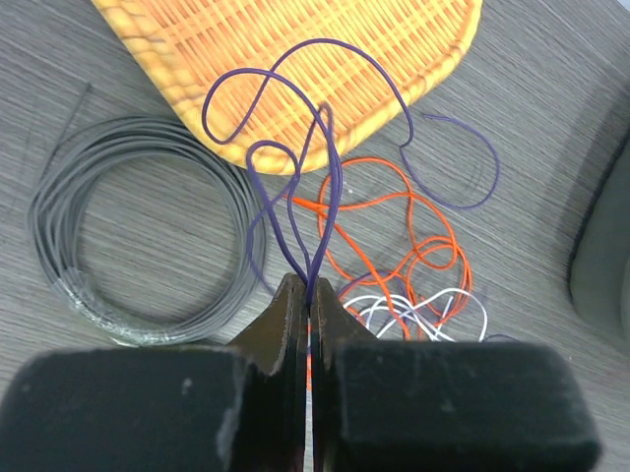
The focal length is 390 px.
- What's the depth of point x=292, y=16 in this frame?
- 21.4 cm
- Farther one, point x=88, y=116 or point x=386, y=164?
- point x=386, y=164
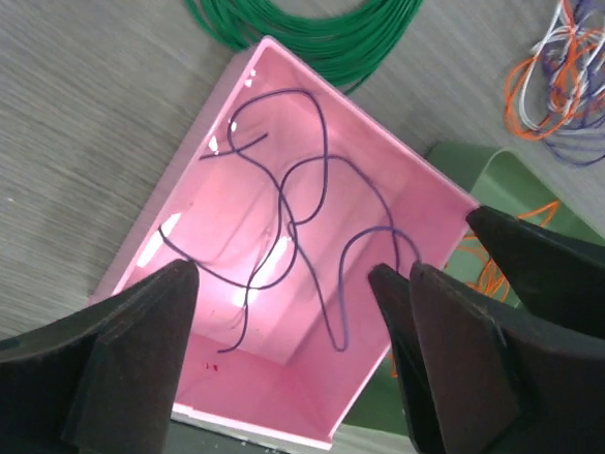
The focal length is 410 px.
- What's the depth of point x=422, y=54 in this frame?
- 26.5 cm
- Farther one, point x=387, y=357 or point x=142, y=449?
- point x=387, y=357
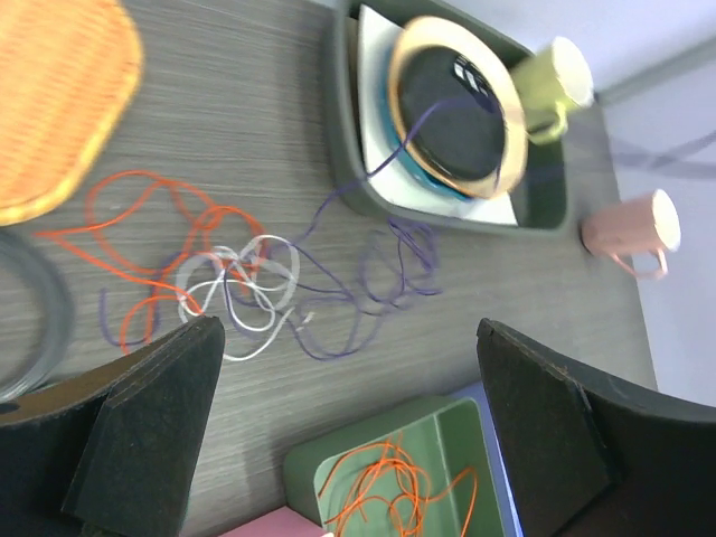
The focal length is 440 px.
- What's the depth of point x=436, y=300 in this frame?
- 48.8 cm
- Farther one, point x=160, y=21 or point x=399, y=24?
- point x=399, y=24
